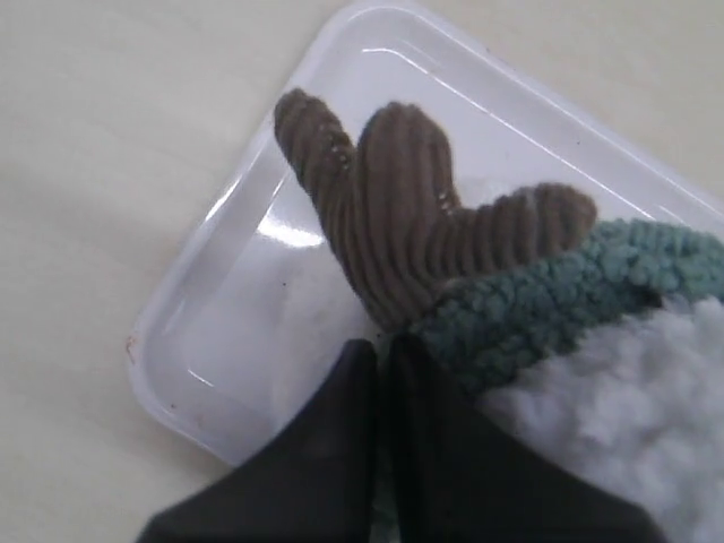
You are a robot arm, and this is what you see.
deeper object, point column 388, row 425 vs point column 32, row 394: point column 32, row 394
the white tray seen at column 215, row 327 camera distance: 0.230 metres
